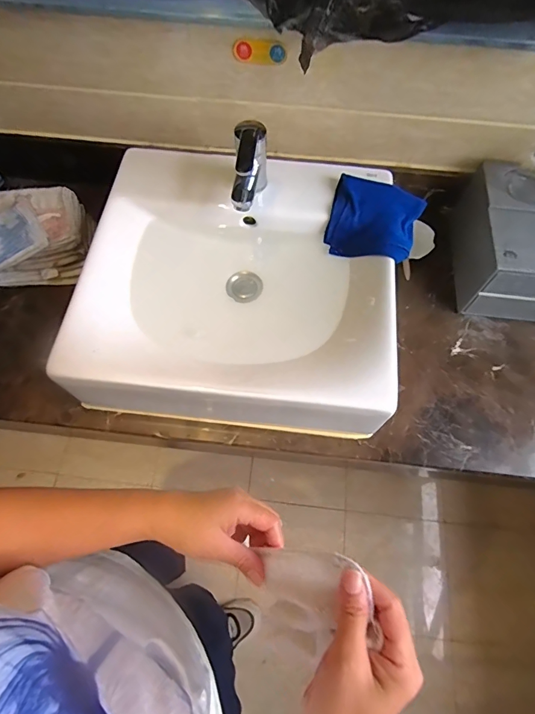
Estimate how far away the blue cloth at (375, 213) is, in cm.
64.6
